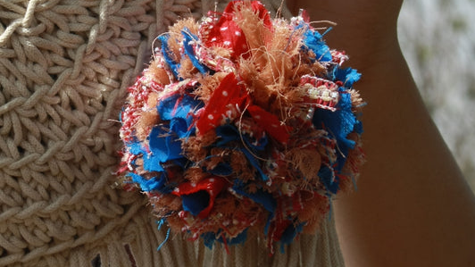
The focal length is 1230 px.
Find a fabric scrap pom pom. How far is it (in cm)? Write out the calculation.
Location: (242, 126)
Opposite edges: (149, 197), (342, 53)
Apparent size = √((342 - 149)² + (197 - 53)²) = 241 px
True size ≈ 7.5 cm
Depth = focal length × true size / apparent size = 1230 × 7.5 / 241 = 38.3 cm
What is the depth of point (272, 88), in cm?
37.8
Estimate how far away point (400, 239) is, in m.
0.50
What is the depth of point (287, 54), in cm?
38.2
